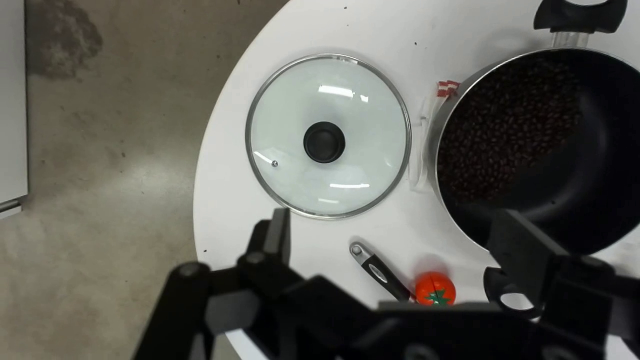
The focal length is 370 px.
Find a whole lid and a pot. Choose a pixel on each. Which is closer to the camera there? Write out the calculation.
Whole lid: at (360, 155), depth ≈ 55.2 cm
Pot: at (570, 195), depth ≈ 48.9 cm
Depths: 48.9 < 55.2
Closer to the camera: pot
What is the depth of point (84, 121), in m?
1.453
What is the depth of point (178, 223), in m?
1.513
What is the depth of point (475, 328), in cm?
9.1
